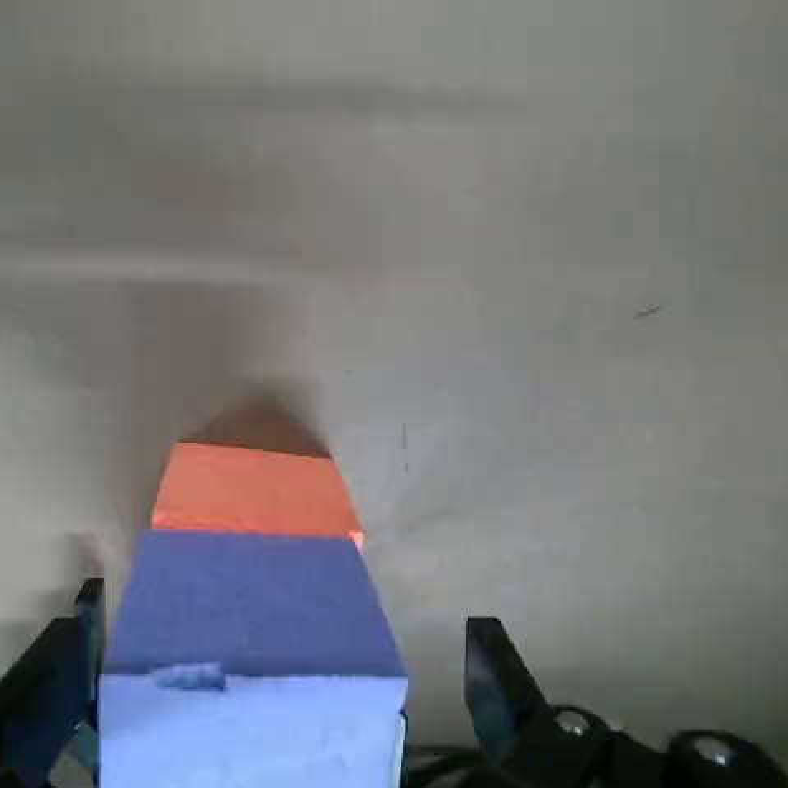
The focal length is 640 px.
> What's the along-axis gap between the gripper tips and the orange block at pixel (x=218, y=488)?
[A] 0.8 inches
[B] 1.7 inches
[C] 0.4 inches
[B]
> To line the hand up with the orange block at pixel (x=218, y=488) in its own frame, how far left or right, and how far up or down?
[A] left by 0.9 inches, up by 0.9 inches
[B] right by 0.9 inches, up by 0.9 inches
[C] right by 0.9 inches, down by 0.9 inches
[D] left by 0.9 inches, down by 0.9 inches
[A]
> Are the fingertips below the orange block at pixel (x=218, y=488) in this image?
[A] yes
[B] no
[A]
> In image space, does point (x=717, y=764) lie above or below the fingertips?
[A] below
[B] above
[A]
